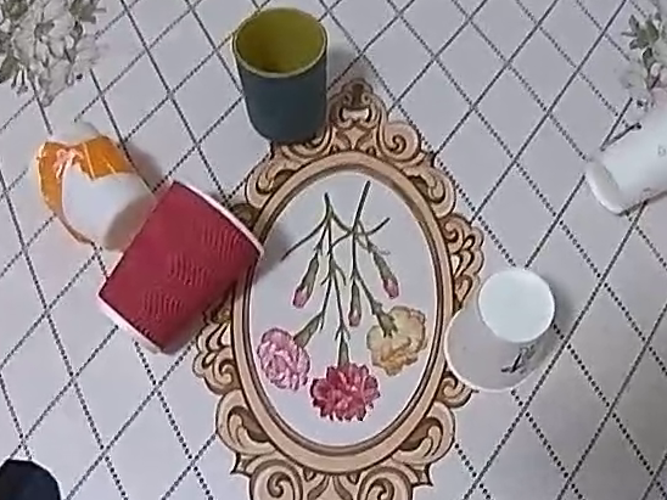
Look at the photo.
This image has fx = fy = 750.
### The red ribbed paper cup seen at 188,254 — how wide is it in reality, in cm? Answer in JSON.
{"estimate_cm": 7.7}

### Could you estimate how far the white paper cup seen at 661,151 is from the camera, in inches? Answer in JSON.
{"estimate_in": 22.5}

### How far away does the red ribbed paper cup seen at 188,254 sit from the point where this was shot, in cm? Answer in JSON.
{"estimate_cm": 51.5}

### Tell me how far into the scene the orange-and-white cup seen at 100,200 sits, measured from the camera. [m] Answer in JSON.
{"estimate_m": 0.544}

